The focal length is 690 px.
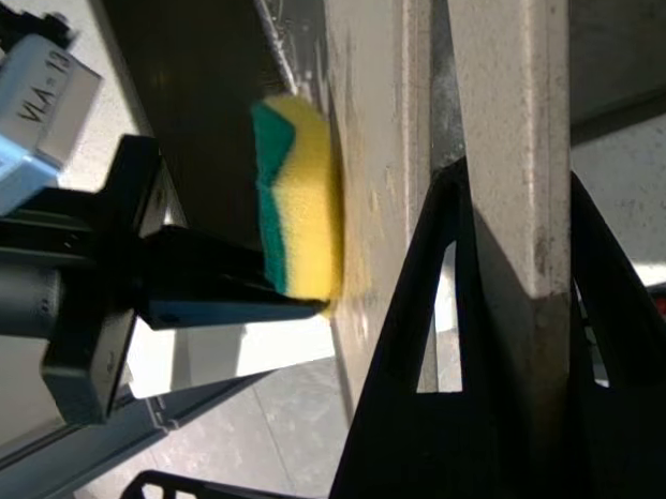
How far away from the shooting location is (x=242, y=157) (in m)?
0.786

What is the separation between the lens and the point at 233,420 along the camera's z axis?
2.431 meters

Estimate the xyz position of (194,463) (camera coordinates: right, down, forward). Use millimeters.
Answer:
(-465, 735, 2535)

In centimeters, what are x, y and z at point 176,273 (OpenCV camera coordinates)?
(-7.6, 1.1, 36.1)

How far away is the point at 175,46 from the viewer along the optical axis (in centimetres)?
76.1

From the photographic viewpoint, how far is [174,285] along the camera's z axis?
0.359 metres

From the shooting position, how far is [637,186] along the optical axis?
0.419 m

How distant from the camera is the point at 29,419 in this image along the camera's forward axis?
0.782 meters

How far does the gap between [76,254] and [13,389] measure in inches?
20.16

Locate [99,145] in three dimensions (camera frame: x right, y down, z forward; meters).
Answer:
(-0.234, -0.108, 0.736)

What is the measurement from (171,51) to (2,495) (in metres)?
0.491

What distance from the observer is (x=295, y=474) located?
2266 mm

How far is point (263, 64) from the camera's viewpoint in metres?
0.839

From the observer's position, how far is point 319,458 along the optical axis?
2.179 m

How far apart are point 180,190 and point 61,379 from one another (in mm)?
429

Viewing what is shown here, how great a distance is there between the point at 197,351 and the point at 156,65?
0.297 m
